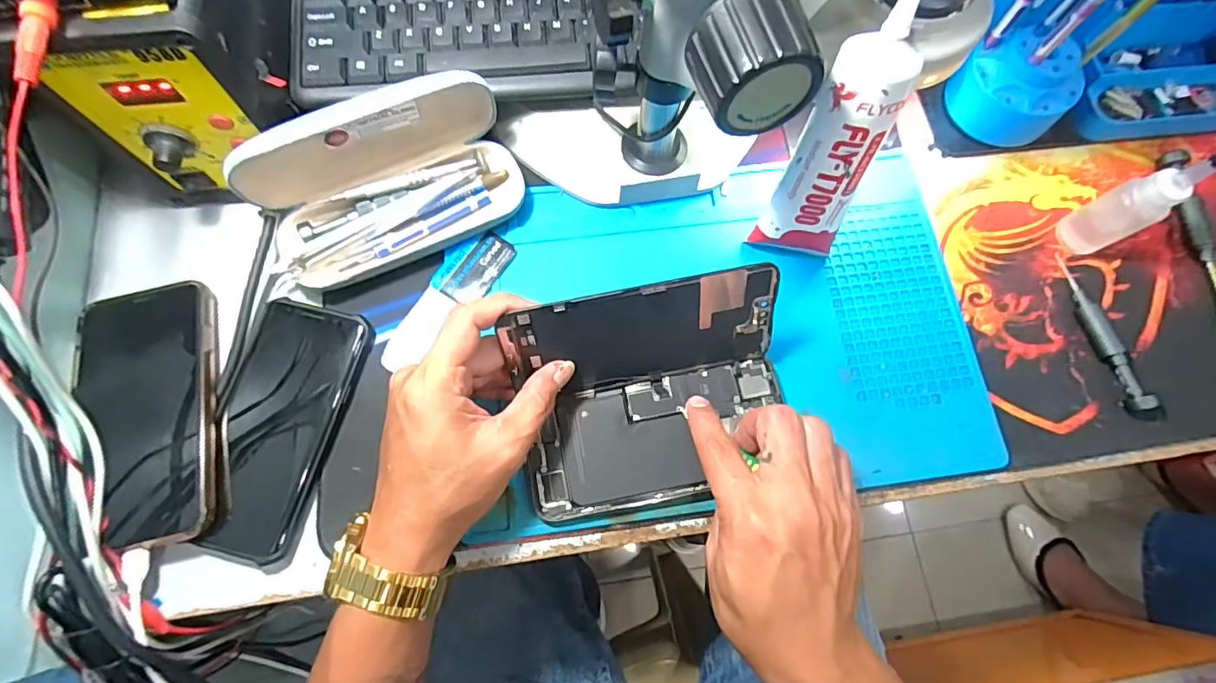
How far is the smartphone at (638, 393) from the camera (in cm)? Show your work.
Opposite edges: (496, 333), (779, 279)
True span across the line of sight ≈ 16.4 cm
Span in the image = √((779 − 496)² + (333 − 279)²) = 288 px
Focal length ≈ 550 px
Depth = focal length × true span / span in the image = 550 × 16.4 / 288 = 31.3 cm
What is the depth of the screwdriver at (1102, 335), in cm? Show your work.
Opposite edges: (1056, 257), (1156, 418)
True span across the line of sight ≈ 12.4 cm
Span in the image = √((1156 − 1056)² + (418 − 257)²) = 190 px
Depth = focal length × true span / span in the image = 550 × 12.4 / 190 = 35.9 cm
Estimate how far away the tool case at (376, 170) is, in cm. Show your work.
Opposite edges: (230, 189), (492, 92)
True span across the line of sight ≈ 17.5 cm
Span in the image = √((492 − 230)² + (189 − 92)²) = 279 px
Depth = focal length × true span / span in the image = 550 × 17.5 / 279 = 34.5 cm
